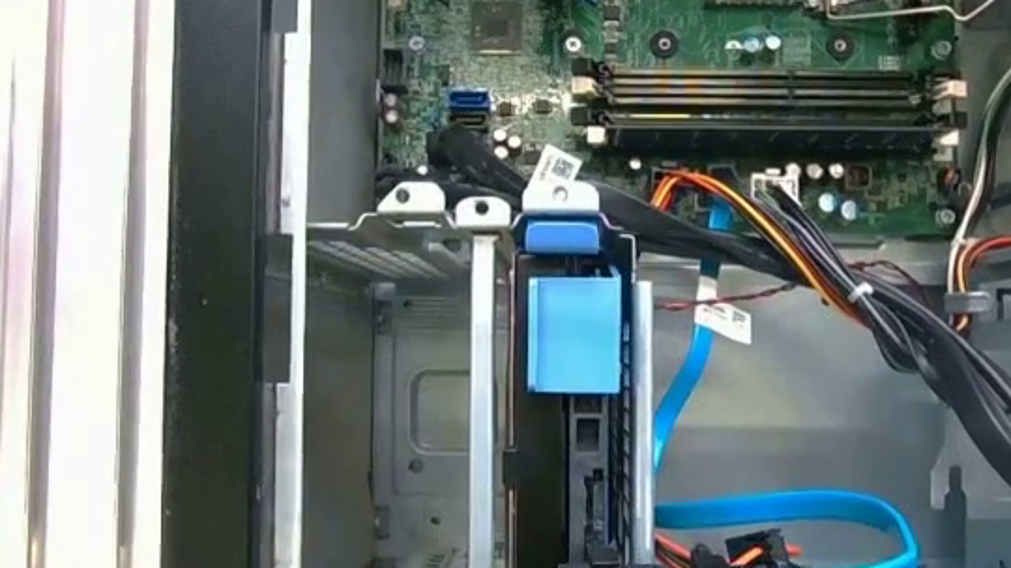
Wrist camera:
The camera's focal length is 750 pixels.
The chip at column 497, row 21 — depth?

31.4 centimetres

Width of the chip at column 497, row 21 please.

2.1 centimetres

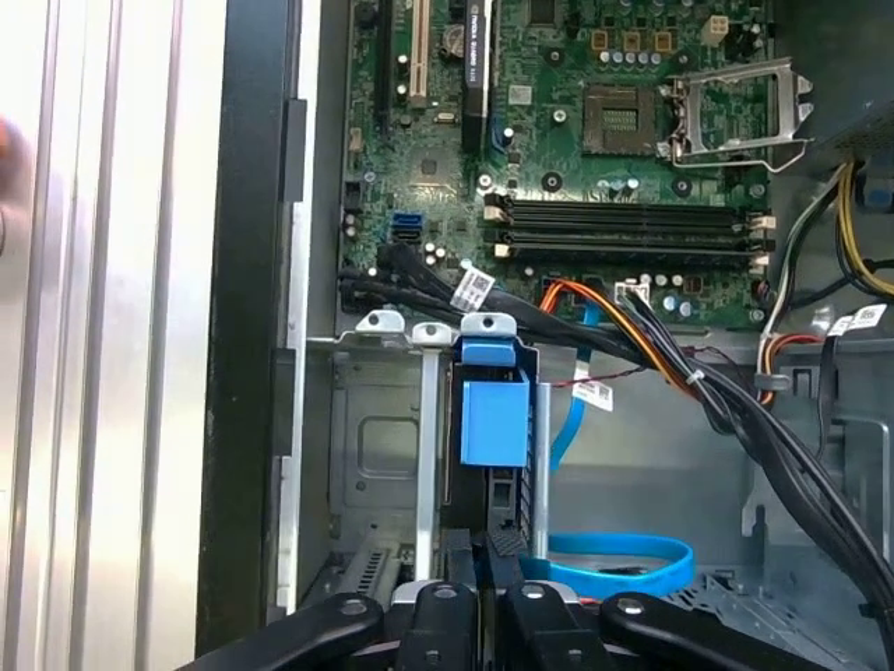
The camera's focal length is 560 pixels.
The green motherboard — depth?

32.1 centimetres

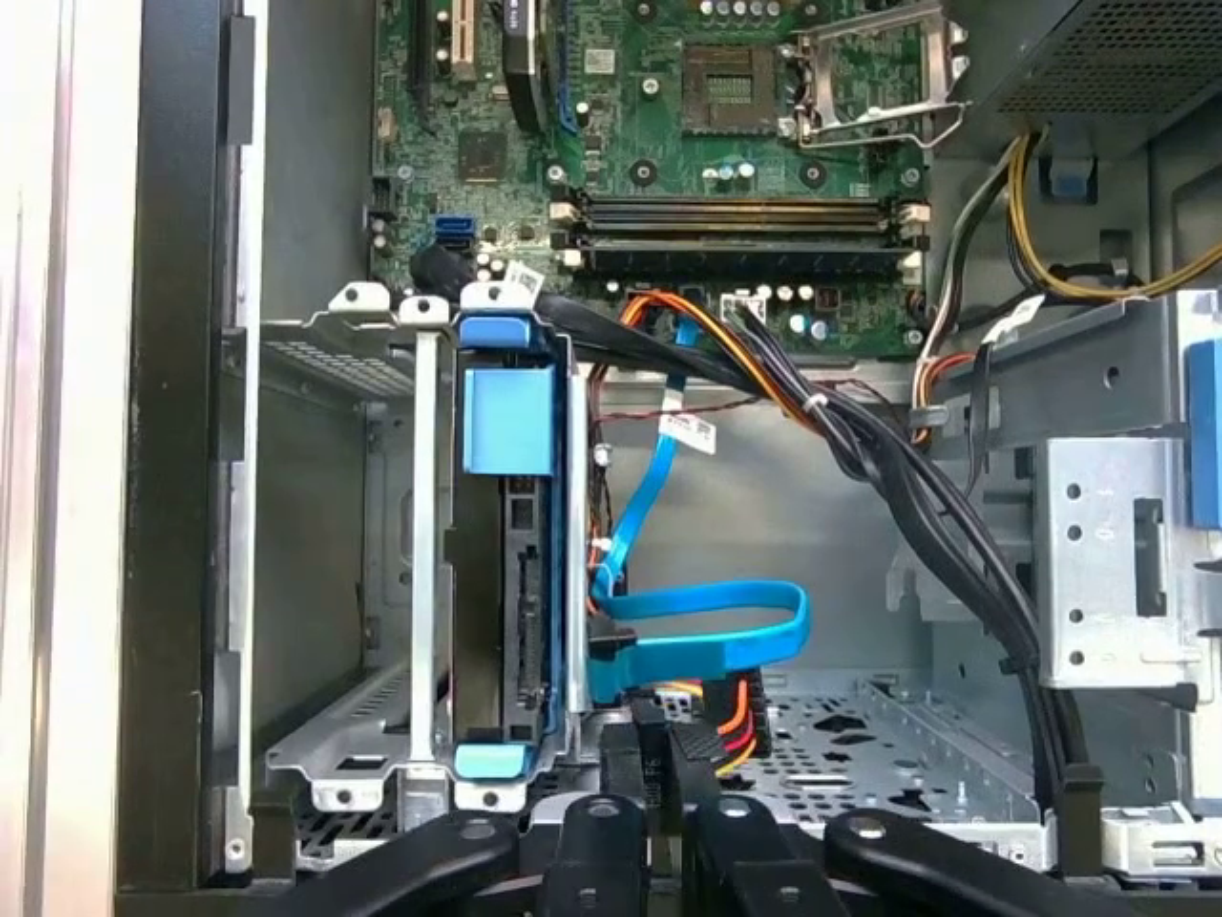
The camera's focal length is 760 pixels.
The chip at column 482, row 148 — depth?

33.2 centimetres

